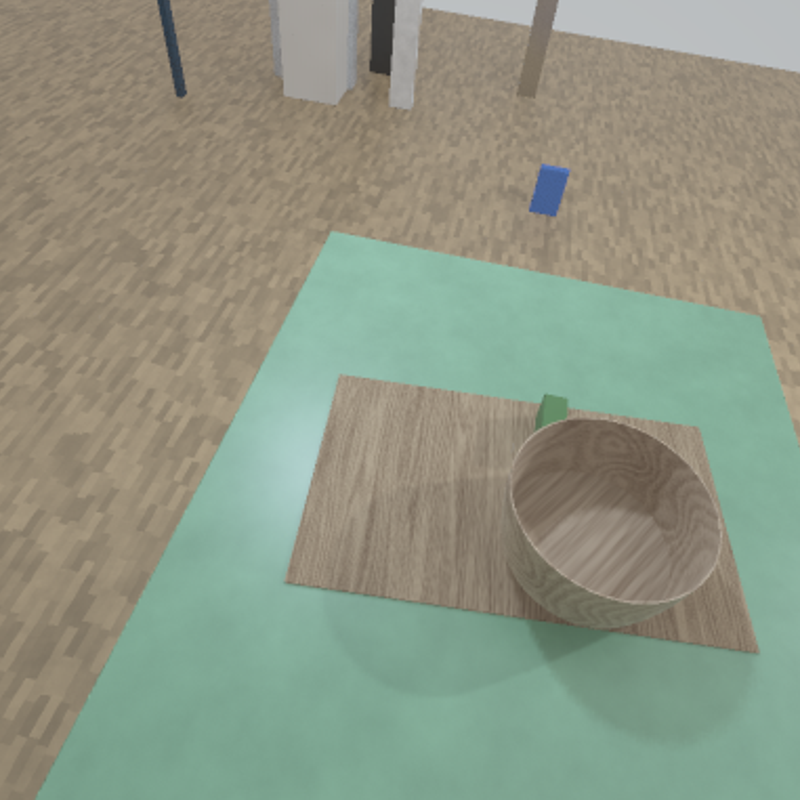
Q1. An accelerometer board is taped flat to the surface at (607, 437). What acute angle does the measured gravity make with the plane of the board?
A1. 4 degrees.

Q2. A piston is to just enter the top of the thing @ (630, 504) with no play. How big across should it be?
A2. 18.7 cm.

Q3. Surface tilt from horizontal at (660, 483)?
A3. 83 degrees.

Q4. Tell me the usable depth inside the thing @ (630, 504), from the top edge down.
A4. 8.1 cm.

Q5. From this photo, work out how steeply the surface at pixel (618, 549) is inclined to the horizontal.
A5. 0 degrees.

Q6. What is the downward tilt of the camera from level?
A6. 49 degrees.

